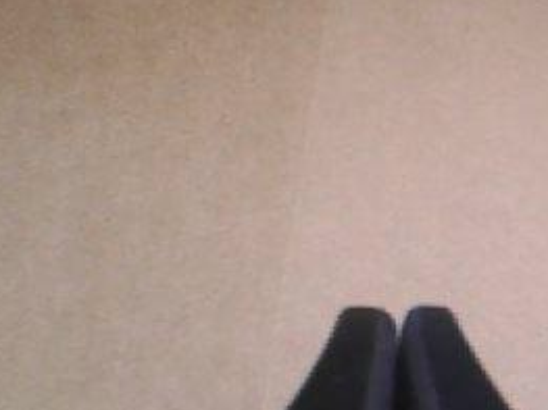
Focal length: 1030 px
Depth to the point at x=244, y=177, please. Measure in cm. 26.8 centimeters
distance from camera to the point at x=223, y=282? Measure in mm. 257 millimeters
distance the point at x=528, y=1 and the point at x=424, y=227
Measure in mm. 76 millimeters
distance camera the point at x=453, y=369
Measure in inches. 4.0 inches
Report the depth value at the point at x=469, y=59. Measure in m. 0.275 meters
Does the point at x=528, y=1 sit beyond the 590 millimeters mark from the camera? no
